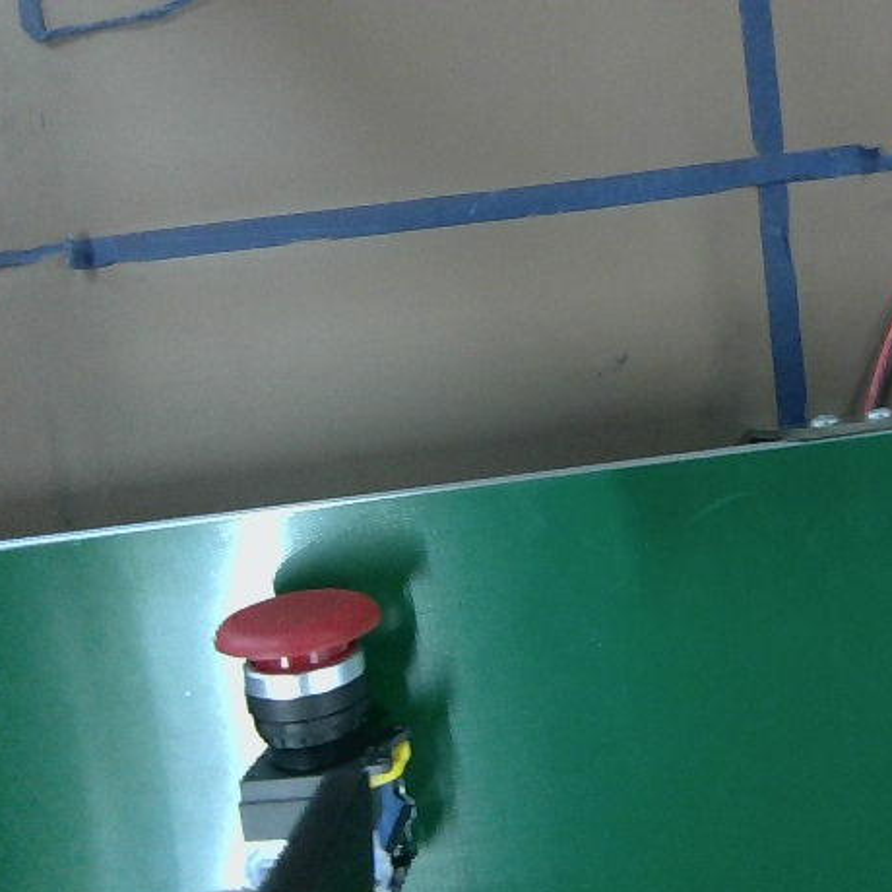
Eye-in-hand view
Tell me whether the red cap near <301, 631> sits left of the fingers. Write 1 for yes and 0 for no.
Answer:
1
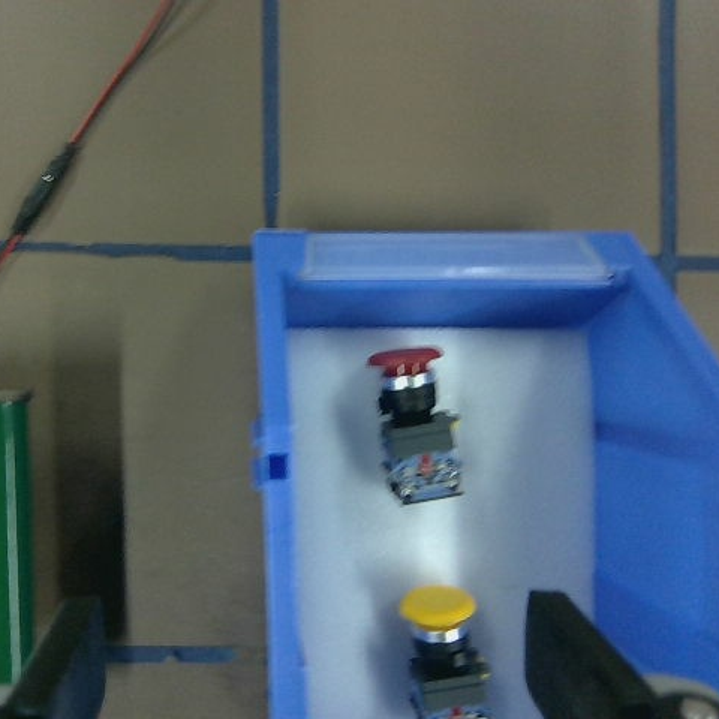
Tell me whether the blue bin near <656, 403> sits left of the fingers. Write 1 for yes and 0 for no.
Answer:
0
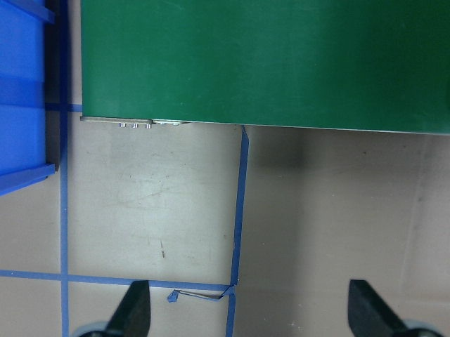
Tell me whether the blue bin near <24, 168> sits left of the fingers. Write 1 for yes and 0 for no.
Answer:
1
